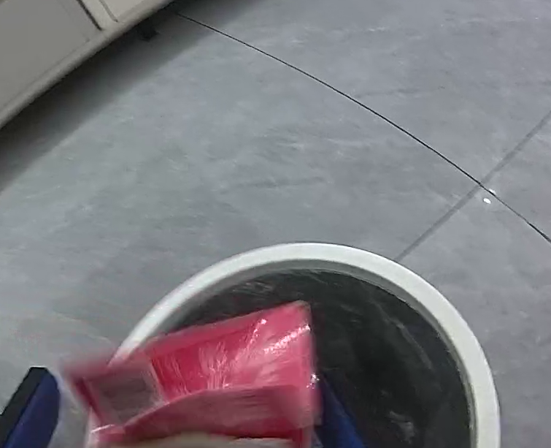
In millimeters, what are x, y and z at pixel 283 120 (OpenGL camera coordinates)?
(19, 190, -813)

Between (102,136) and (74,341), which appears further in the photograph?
(102,136)

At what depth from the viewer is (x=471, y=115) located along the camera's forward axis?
0.697m

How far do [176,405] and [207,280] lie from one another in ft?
0.730

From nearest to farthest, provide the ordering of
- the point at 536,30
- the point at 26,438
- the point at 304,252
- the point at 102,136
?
the point at 26,438 → the point at 304,252 → the point at 536,30 → the point at 102,136

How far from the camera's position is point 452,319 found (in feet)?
0.811

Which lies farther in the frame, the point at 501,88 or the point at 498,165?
the point at 501,88

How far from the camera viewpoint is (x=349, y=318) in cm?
32.5

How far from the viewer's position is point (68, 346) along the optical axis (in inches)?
25.69

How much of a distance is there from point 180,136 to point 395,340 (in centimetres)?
68.2

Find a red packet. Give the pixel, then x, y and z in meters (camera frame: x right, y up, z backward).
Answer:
(215, 381), at (-0.013, -0.035, -0.096)

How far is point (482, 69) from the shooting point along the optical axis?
0.750 meters

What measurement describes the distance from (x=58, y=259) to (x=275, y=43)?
66.8cm

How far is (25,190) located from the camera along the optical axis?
952 millimetres

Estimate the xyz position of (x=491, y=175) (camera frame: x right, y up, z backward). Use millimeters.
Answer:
(328, 77, -619)

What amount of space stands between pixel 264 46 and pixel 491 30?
515 mm

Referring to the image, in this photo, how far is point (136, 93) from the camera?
1032mm

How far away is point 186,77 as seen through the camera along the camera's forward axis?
1001 mm
